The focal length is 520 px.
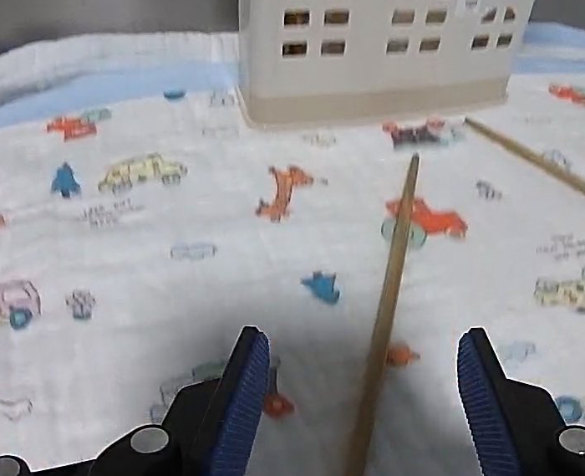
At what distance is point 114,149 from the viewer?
11.49 inches

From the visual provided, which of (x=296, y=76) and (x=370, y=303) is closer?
(x=370, y=303)

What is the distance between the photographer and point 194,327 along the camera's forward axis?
211 mm

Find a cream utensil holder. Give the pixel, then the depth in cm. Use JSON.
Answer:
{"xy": [387, 3], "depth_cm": 26.2}

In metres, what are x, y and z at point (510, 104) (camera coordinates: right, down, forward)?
(0.158, -0.098, 0.345)

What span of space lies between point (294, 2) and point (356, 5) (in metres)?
0.035

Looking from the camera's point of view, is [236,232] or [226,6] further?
[226,6]

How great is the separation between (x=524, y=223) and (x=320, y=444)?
163 mm

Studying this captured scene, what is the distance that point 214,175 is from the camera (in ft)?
0.912

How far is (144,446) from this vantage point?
3.05 inches

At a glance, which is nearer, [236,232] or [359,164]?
[236,232]

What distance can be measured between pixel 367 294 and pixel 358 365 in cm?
3.7

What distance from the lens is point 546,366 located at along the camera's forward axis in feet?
0.648

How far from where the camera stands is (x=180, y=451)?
7.9 cm

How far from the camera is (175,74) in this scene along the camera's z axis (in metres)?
0.347

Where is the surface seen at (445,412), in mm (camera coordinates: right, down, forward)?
(58, 69, 186)

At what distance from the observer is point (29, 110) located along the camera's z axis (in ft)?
1.047

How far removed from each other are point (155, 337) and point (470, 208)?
173 mm
